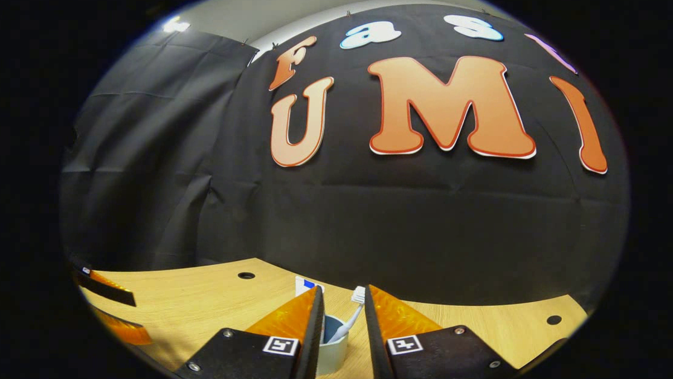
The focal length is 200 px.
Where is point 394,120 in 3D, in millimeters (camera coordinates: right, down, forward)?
(127, -176, 392)

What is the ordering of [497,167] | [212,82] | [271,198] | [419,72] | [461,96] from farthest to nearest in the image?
[212,82] → [271,198] → [419,72] → [461,96] → [497,167]

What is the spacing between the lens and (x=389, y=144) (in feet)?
1.307

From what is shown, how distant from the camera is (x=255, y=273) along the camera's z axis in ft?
1.719

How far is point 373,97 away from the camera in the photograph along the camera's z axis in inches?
16.77

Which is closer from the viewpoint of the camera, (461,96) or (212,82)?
(461,96)

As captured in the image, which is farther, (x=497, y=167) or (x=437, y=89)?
(x=437, y=89)

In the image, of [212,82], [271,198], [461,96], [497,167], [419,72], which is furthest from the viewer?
[212,82]

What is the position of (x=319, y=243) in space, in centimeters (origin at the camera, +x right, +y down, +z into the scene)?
(-4.7, 16.4, 50.1)

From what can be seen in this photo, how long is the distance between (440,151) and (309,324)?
37.8cm

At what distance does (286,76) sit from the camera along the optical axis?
0.678 meters

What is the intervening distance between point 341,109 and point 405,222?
1.185 ft

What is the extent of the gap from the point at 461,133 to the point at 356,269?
0.416 meters

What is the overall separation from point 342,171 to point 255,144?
45.9 cm

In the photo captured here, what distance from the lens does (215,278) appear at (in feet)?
1.535

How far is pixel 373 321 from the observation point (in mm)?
84

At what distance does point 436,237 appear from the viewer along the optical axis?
33.5cm

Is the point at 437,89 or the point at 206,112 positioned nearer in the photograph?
the point at 437,89

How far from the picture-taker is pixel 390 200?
39.7 cm

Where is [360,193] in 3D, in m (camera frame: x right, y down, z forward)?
(0.056, 0.009, 0.438)

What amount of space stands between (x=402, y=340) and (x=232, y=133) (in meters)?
0.981

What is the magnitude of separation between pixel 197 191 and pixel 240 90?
0.631 m

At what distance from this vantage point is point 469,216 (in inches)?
11.79
